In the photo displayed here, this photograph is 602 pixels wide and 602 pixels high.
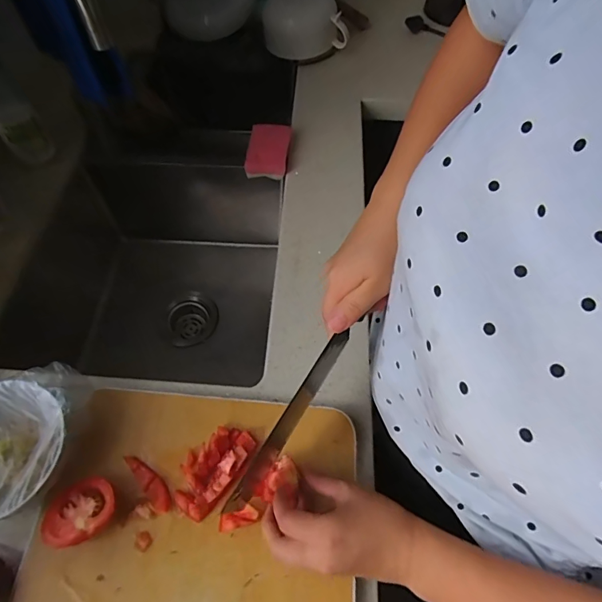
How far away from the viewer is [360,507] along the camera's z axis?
0.353 metres

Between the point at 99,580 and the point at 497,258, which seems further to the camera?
the point at 99,580

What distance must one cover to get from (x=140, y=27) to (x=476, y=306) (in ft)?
3.398

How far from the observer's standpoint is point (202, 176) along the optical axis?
0.853 meters

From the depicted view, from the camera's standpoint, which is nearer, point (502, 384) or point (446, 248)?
point (502, 384)

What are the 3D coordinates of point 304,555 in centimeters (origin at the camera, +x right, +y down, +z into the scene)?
(0.2, 19.8, 34.2)

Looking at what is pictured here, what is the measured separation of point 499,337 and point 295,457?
29.2 cm

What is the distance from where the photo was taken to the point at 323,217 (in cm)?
60.7

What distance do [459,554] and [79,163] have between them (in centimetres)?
73.1

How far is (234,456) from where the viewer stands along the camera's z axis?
0.413 m

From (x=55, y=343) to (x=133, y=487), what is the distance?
0.385 metres

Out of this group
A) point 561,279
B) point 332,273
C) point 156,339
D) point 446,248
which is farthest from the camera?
point 156,339

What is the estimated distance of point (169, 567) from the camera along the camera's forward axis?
0.388m

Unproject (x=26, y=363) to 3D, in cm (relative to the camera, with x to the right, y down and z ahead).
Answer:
(-43.8, 9.7, 66.1)

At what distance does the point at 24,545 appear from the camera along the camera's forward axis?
1.328ft

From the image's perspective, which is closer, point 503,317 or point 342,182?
point 503,317

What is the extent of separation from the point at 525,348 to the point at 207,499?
1.094 ft

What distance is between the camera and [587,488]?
0.157 meters

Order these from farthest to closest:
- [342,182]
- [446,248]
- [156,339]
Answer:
[156,339] → [342,182] → [446,248]

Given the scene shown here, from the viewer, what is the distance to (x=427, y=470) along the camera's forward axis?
349 millimetres

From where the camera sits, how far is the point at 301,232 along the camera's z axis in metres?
0.588

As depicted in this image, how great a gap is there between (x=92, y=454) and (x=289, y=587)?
0.229 meters

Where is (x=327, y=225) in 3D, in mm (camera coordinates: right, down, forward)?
(36, -108, 596)
